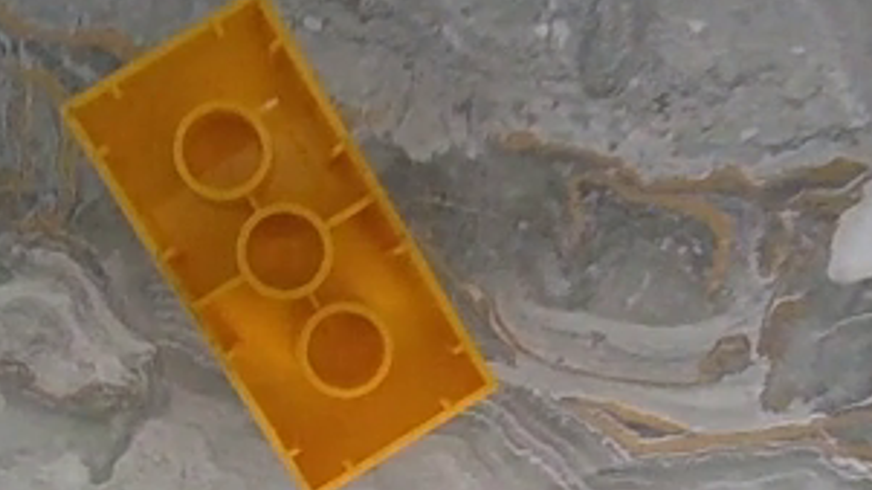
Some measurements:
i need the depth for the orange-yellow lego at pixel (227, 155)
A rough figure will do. 16 centimetres, roughly.
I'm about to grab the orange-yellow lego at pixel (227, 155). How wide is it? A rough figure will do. 3 centimetres, roughly.
